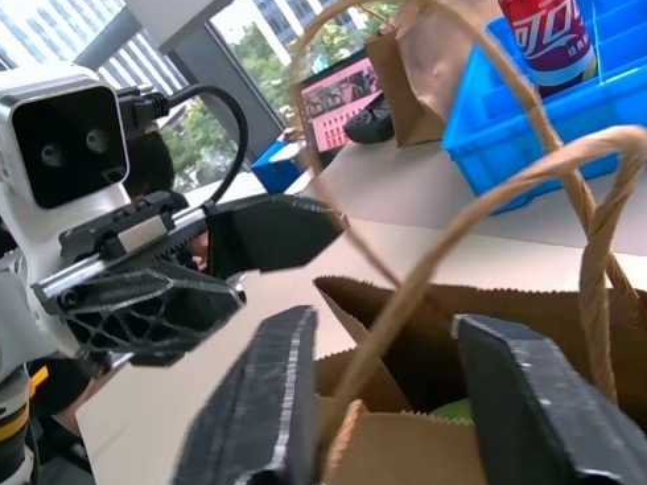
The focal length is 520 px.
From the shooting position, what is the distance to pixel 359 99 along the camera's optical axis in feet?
3.61

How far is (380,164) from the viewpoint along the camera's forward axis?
0.72 meters

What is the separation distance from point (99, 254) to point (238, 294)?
0.07 metres

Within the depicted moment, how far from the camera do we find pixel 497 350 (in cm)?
7.9

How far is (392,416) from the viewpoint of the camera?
15.9 cm

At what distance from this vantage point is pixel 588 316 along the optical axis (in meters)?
0.14

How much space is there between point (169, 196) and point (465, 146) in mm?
328

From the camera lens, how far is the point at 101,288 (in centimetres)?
16.7

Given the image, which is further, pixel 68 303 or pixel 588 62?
pixel 588 62

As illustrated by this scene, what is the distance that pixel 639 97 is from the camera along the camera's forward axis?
0.40 m

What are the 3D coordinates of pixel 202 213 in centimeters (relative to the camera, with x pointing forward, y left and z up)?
(20.9, 4.7, 1.1)

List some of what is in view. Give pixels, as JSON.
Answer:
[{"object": "loop handle", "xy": [458, 227]}]

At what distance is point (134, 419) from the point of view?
1.912 ft

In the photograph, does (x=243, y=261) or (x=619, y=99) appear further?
(x=619, y=99)

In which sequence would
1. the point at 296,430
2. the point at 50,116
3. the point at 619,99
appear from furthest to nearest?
the point at 619,99, the point at 50,116, the point at 296,430

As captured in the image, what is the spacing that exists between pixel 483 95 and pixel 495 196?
1.523 feet

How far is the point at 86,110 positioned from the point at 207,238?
0.06 m

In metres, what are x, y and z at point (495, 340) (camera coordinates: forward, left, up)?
(0.081, -0.027, -0.016)
